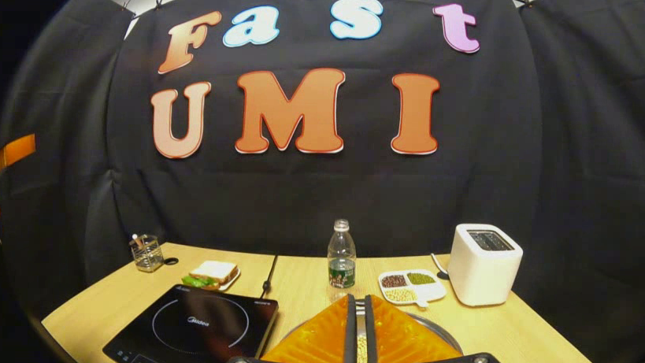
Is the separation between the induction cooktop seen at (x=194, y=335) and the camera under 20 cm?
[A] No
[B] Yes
A
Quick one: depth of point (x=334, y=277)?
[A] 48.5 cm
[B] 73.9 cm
A
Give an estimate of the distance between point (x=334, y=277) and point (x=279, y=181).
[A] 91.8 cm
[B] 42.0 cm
B
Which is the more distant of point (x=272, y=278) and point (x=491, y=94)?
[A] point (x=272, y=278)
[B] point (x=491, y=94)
B
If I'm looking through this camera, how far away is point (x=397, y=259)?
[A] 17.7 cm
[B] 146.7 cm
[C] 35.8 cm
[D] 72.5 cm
D
